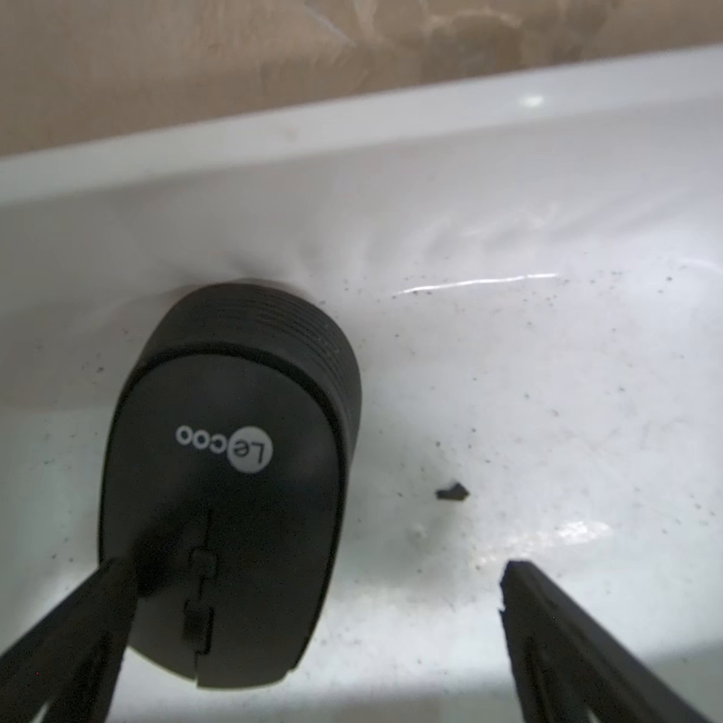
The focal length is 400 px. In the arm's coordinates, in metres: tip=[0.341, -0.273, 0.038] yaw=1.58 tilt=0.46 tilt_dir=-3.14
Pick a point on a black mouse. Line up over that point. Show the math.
Black mouse: pixel (235, 417)
Going straight down, the gripper lands at: (325, 580)
Gap right in the image ~ -0.019 m
Gap up in the image ~ 0.038 m
Image right, in the arm's axes = (cos(yaw), sin(yaw)) = (cos(1.58), sin(1.58)) = (-0.009, 1.000)
Image up, in the arm's axes = (-sin(yaw), cos(yaw)) = (-1.000, -0.009)
Move = gap right * image right + gap up * image up = -0.019 * (-0.009, 1.000) + 0.038 * (-1.000, -0.009) = (-0.038, -0.019) m
Goal = tip + move = (0.341, -0.273) + (-0.038, -0.019) = (0.303, -0.292) m
Length of the move = sqrt((-0.038)**2 + (-0.019)**2) = 0.042 m
Lined up before moving (within 0.02 m)? 0.042 >= 0.02, so no
